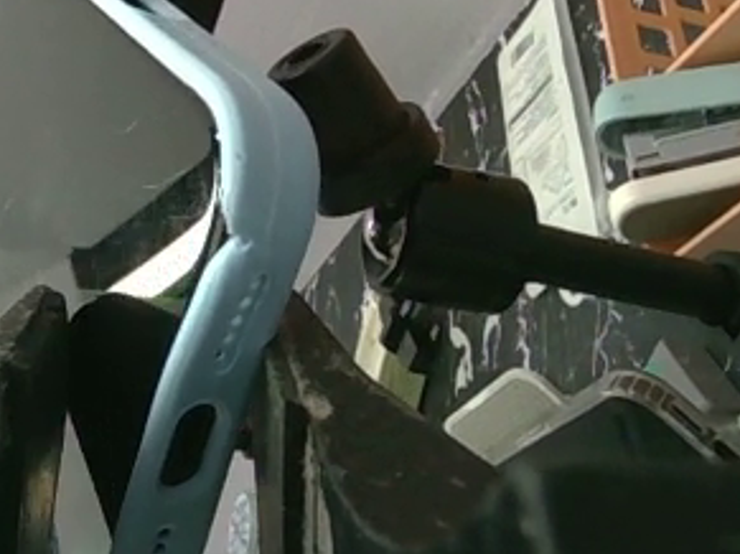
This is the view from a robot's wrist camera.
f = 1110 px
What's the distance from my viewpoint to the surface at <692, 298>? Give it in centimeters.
The camera is 23.0 cm from the surface at <692, 298>.
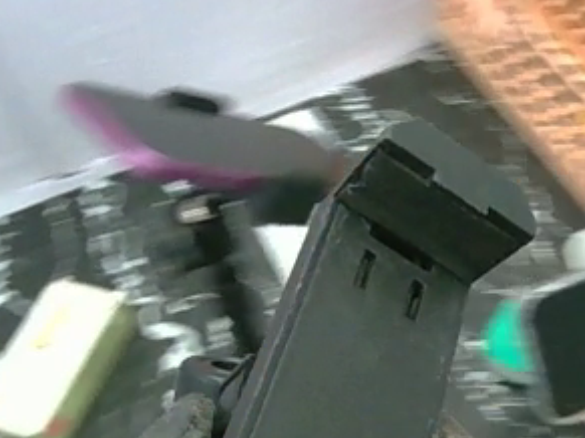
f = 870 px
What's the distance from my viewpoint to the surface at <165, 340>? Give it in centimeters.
The camera is 59.9 cm from the surface at <165, 340>.
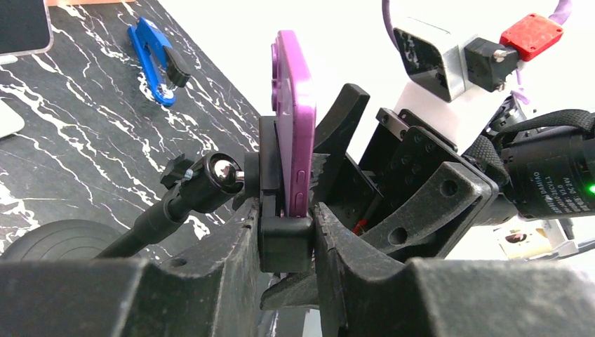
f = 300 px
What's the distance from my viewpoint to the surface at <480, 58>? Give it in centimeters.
The camera is 14.0 cm from the surface at <480, 58>.
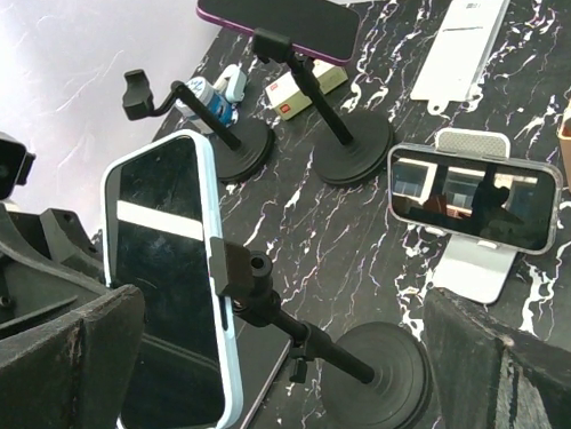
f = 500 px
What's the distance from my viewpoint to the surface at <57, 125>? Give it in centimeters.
The camera is 85.4 cm from the surface at <57, 125>.
